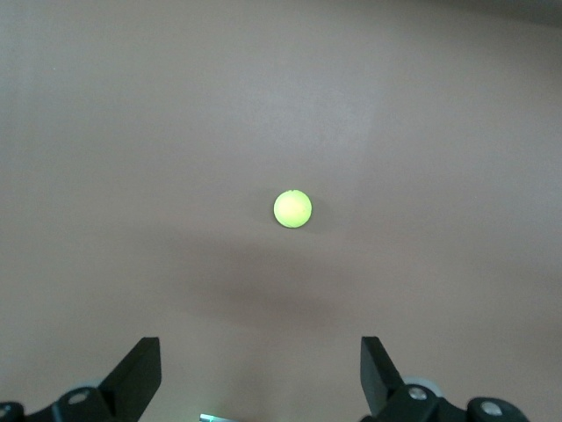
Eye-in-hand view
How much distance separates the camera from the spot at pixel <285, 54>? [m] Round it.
0.59 m
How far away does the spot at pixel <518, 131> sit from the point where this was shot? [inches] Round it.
24 in
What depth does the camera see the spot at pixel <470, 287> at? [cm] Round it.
65 cm
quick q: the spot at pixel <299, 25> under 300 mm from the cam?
no
